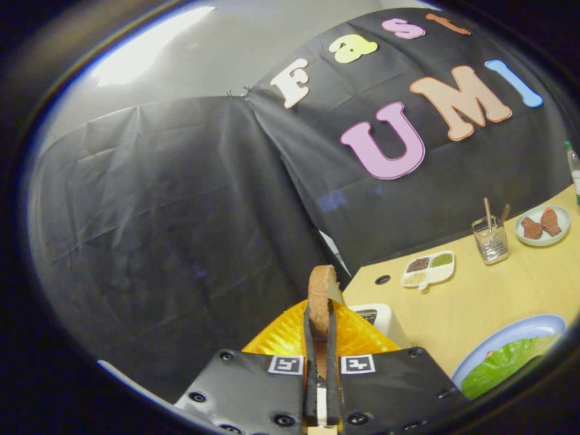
(1) Identify whichever of the white divided dish seen at [428, 269] and the point at [278, 236] lies farther from the camera. Answer in a sentence.
Solution: It's the point at [278, 236].
(2) Identify whichever of the white appliance seen at [382, 320] and the point at [252, 131] lies farther from the camera. Answer in a sentence.
Solution: It's the point at [252, 131].
(3) Identify whichever of the point at [408, 207] and the point at [462, 342] lies farther from the camera. Answer in a sentence.
Solution: It's the point at [408, 207].
(4) Identify whichever of the point at [423, 277] and the point at [209, 330] lies farther from the camera. Answer in a sentence.
Solution: It's the point at [209, 330].
(5) Work out how far the point at [467, 139] is from the camera's viewpoint. (Unit: centimetres) Tell me briefly.
Solution: Estimated at 45.8 cm.
